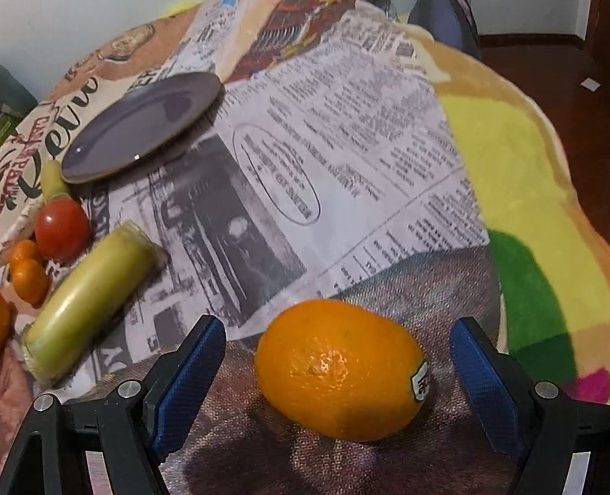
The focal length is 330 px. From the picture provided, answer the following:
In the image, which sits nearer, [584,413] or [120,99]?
[584,413]

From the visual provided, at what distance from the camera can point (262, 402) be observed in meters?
0.134

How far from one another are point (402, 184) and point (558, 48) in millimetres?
2038

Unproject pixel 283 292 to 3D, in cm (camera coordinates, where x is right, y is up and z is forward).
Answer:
(-1.1, -2.2, 16.5)

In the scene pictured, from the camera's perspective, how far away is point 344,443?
11.7cm

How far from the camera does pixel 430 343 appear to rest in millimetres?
132

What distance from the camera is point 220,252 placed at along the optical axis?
188mm

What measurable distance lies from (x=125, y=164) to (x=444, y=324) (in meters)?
0.257

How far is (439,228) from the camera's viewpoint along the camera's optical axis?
0.160 metres

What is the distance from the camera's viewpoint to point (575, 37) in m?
1.178

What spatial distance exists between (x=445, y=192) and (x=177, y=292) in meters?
0.162

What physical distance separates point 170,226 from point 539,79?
5.305ft

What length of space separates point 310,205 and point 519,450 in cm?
16.0

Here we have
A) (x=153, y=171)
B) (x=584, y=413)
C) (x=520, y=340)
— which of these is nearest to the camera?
(x=584, y=413)

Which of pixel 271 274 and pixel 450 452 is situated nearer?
pixel 450 452

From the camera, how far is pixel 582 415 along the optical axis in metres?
0.051

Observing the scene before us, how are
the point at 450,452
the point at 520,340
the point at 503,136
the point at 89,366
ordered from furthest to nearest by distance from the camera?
the point at 503,136
the point at 89,366
the point at 520,340
the point at 450,452

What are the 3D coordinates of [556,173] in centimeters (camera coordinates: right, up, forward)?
(21.2, 6.2, 21.8)

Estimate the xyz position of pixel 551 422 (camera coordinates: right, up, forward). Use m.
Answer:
(0.054, -0.041, 0.052)

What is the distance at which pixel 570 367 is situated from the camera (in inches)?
4.56

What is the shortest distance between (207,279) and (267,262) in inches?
1.44

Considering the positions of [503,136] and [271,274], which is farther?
[503,136]

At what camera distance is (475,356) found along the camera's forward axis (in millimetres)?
85
